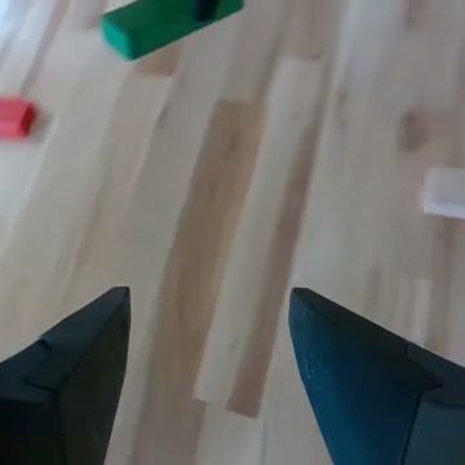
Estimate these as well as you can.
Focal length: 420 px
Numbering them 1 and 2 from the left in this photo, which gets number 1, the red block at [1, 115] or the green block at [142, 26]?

The red block.

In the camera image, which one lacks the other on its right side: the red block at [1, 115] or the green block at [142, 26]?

The green block.

